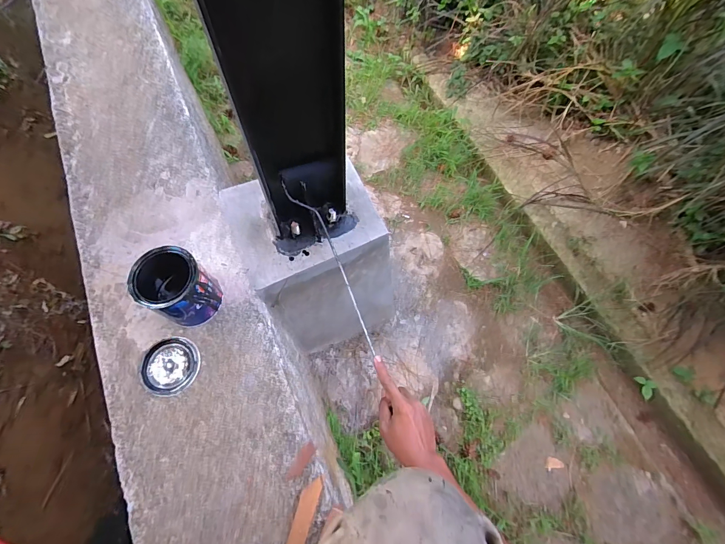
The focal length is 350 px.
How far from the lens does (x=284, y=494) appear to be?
0.57 meters

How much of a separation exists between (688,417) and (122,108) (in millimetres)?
2072

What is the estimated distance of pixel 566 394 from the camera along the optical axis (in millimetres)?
1239

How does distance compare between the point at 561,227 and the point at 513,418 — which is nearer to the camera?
the point at 513,418

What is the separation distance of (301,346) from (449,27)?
70.00 inches

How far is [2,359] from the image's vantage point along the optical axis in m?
1.28

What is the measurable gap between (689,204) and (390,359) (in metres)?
1.31

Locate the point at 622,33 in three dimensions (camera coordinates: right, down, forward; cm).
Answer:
(117.2, -107.9, 158.4)

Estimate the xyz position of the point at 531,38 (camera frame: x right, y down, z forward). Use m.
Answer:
(0.750, -1.035, 1.556)

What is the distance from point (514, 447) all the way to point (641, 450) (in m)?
0.50

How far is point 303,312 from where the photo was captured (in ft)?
3.02

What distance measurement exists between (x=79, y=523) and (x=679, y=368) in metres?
2.16

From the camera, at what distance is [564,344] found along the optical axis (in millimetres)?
1306

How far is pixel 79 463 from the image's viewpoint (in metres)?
1.20

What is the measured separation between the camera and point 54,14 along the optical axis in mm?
1016

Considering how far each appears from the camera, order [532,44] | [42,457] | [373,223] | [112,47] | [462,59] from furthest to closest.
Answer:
[462,59]
[532,44]
[42,457]
[112,47]
[373,223]

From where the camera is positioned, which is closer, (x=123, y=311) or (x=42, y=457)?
(x=123, y=311)

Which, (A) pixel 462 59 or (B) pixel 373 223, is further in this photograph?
(A) pixel 462 59

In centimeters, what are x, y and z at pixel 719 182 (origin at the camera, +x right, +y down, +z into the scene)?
(123.1, -30.8, 120.8)

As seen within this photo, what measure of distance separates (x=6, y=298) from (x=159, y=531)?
1.40 m

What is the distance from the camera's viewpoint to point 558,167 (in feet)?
5.15

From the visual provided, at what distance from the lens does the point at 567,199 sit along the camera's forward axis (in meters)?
1.54

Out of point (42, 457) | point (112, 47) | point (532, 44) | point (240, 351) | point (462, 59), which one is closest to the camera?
point (240, 351)
